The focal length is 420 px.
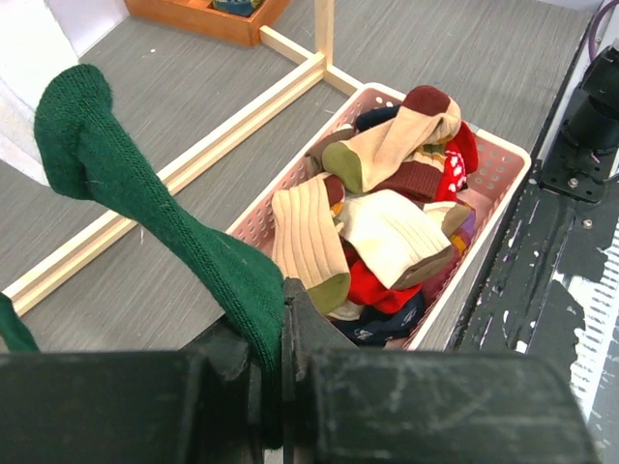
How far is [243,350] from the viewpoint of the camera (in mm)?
82

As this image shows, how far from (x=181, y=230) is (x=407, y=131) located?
15.71 inches

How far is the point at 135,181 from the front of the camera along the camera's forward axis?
0.087 m

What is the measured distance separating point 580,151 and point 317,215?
1.191 feet

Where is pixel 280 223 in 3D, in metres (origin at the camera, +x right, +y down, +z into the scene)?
(-0.030, -0.008, 0.434)

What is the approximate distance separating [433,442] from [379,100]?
1.708 feet

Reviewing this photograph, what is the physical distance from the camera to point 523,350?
1.444ft

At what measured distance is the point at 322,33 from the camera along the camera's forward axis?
566mm

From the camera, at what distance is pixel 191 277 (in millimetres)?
483

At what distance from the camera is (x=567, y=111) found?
0.593m

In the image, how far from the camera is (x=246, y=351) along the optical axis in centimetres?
8.3

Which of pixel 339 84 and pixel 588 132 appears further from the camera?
pixel 339 84

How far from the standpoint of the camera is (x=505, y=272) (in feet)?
1.579

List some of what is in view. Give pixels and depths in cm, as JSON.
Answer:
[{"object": "dark green sock", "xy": [162, 214], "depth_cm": 8.8}]

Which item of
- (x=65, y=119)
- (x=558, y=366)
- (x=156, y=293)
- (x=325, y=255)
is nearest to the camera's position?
(x=65, y=119)

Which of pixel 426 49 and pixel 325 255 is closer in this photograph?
pixel 325 255

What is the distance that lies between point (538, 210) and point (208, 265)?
522 millimetres

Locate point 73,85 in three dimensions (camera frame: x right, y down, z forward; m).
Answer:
(-0.050, -0.031, 0.085)
